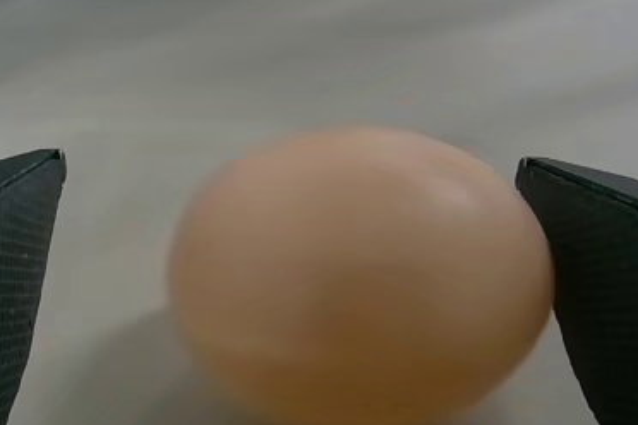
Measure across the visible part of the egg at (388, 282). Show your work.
True size ≈ 4.5 cm
Edges: (168, 282), (551, 282)
Size in pixels = 551 − 168 = 383 px
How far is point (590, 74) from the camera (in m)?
0.137
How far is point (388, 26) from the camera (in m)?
0.152
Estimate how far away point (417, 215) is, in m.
0.075
